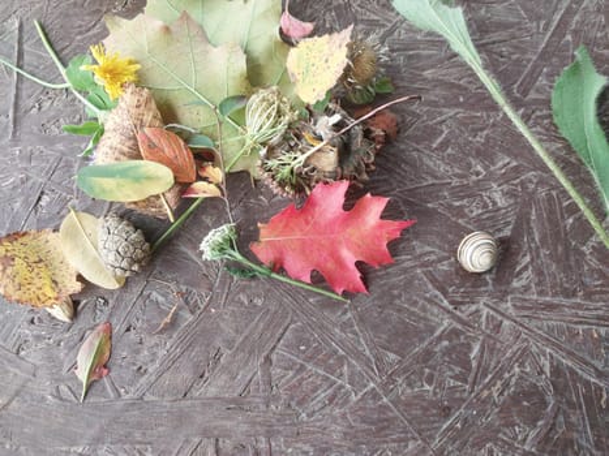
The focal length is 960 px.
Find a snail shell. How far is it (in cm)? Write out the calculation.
Location: (477, 252)
Edge pixels: (464, 269), (492, 236)
Apparent size = √((492 - 464)² + (269 - 236)²) = 43 px
Actual size ≈ 2.0 cm
Depth = focal length · actual size / apparent size = 960 · 2.0 / 43 = 44.7 cm
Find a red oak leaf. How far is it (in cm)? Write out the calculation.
Location: (329, 237)
Edge pixels: (251, 246), (414, 222)
Apparent size = √((414 - 251)² + (246 - 222)²) = 165 px
Actual size ≈ 8.0 cm
Depth = focal length · actual size / apparent size = 960 · 8.0 / 165 = 46.5 cm
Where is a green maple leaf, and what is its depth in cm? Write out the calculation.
Location: (185, 74)
Edge pixels: (111, 16), (256, 160)
Apparent size = √((256 - 111)² + (160 - 16)²) = 204 px
Actual size ≈ 10.2 cm
Depth = focal length · actual size / apparent size = 960 · 10.2 / 204 = 48.0 cm
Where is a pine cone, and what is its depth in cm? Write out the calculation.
Location: (121, 246)
Edge pixels: (107, 215), (134, 272)
Apparent size = √((134 - 107)² + (272 - 215)²) = 63 px
Actual size ≈ 3.2 cm
Depth = focal length · actual size / apparent size = 960 · 3.2 / 63 = 48.8 cm
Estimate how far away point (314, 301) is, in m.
0.479
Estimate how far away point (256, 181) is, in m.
0.490
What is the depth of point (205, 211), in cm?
49.3
